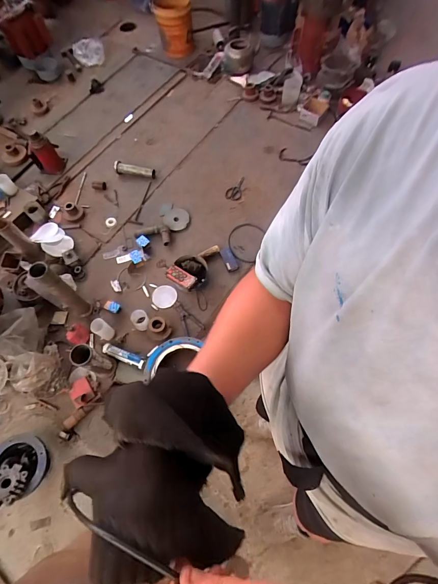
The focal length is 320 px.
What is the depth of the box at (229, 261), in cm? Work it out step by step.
Edges: (223, 247), (235, 271)
Physical span ≈ 16.0 cm
Apparent span = √((235 - 223)² + (271 - 247)²) = 27 px
Distance = focal length × physical span / apparent span = 320 × 16.0 / 27 = 189.6 cm
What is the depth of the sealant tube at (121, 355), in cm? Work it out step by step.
Edges: (102, 347), (144, 364)
Physical span ≈ 23.9 cm
Apparent span = √((144 - 102)² + (364 - 347)²) = 45 px
Distance = focal length × physical span / apparent span = 320 × 23.9 / 45 = 170.0 cm
